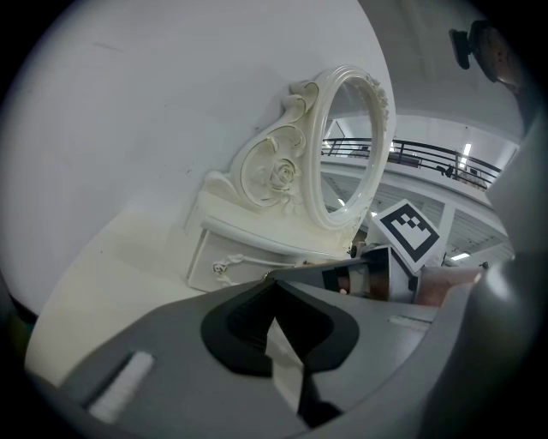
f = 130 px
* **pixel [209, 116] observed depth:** 18.0 cm.
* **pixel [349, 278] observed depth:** 10.3 cm.
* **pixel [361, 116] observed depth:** 282.5 cm.
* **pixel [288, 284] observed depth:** 9.8 cm.
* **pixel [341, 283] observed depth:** 10.5 cm.
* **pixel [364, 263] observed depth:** 10.3 cm.
